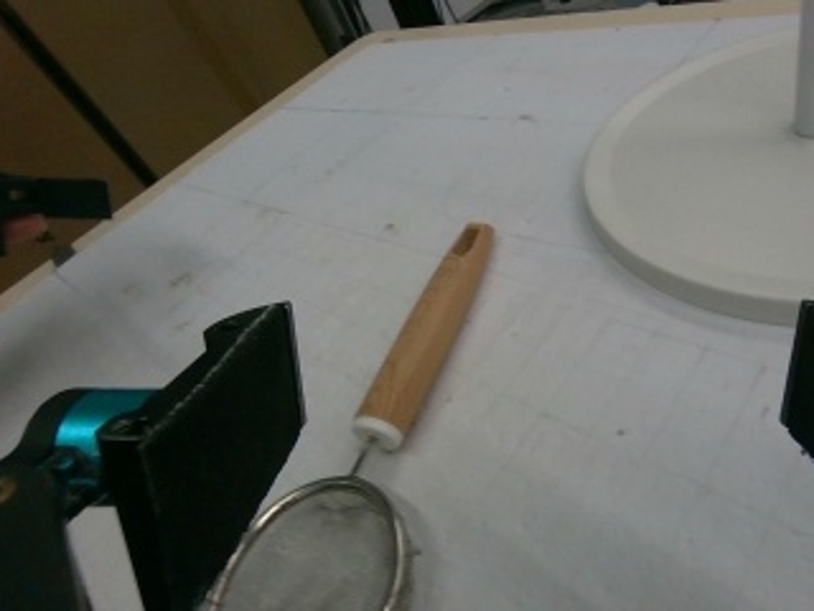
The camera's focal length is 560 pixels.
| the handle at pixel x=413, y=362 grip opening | 21 mm |
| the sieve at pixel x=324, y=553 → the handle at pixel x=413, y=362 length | 73 mm |
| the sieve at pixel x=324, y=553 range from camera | 187 mm |
